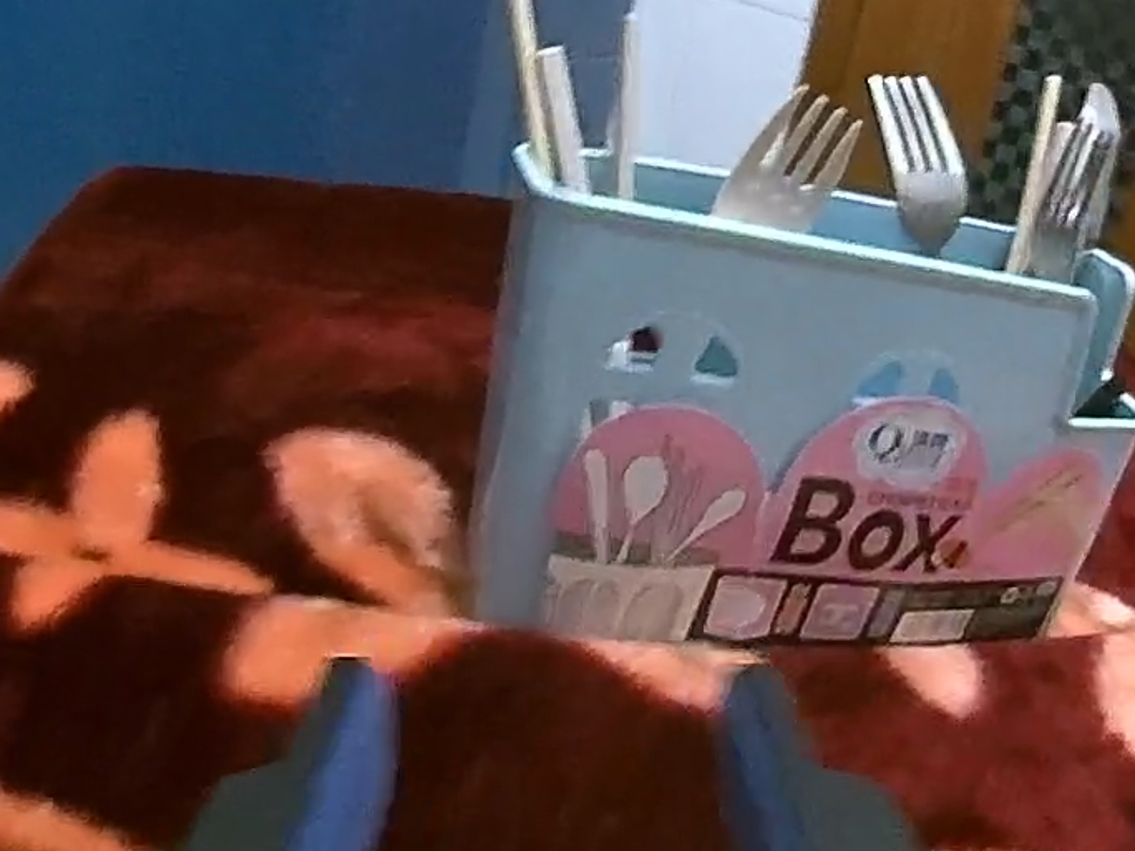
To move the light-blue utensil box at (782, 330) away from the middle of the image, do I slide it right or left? Right
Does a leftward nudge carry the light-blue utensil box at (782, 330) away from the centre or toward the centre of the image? Toward the centre
